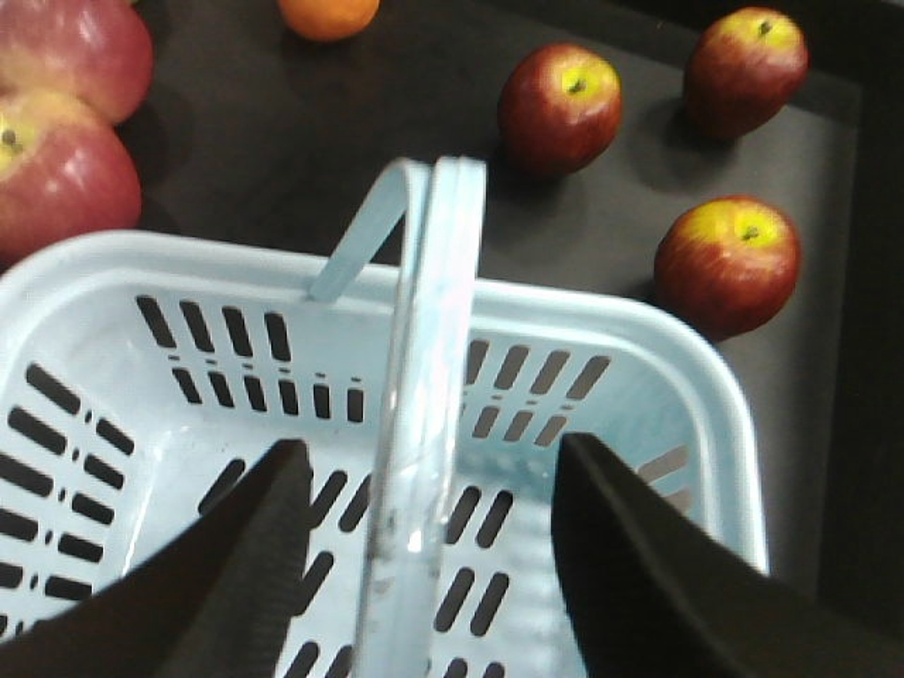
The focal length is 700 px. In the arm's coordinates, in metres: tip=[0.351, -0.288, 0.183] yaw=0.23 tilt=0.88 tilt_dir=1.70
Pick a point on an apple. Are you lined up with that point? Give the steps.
Apple: at (560, 99)
Where the gripper would land if lowered vertically: (423, 509)
Gap right in the image ≈ 0.100 m
Gap up in the image ≈ 0.279 m
Image right, in the arm's axes = (cos(yaw), sin(yaw)) = (cos(0.23), sin(0.23)) = (0.974, 0.228)
Image up, in the arm's axes = (-sin(yaw), cos(yaw)) = (-0.228, 0.974)
Move = gap right × image right + gap up × image up = 0.100 × (0.974, 0.228) + 0.279 × (-0.228, 0.974) = (0.034, 0.295) m
Goal = tip + move = (0.351, -0.288) + (0.034, 0.295) = (0.385, 0.007) m
Distance to move = √(0.034² + 0.295²) = 0.297 m
Lined up (within 0.02 m)? 0.297 ≥ 0.02, so no
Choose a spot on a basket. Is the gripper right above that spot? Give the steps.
Basket: at (161, 356)
Where the gripper would land if lowered vertically: (423, 509)
Gap right in the image ≈ -0.098 m
Gap up in the image ≈ 0.102 m
Image right, in the arm's axes = (cos(yaw), sin(yaw)) = (cos(0.23), sin(0.23)) = (0.974, 0.228)
Image up, in the arm's axes = (-sin(yaw), cos(yaw)) = (-0.228, 0.974)
Move = gap right × image right + gap up × image up = -0.098 × (0.974, 0.228) + 0.102 × (-0.228, 0.974) = (-0.119, 0.077) m
Goal = tip + move = (0.351, -0.288) + (-0.119, 0.077) = (0.232, -0.211) m
Distance to move = √((-0.119)² + 0.077²) = 0.142 m
Lined up (within 0.02 m)? 0.142 ≥ 0.02, so no
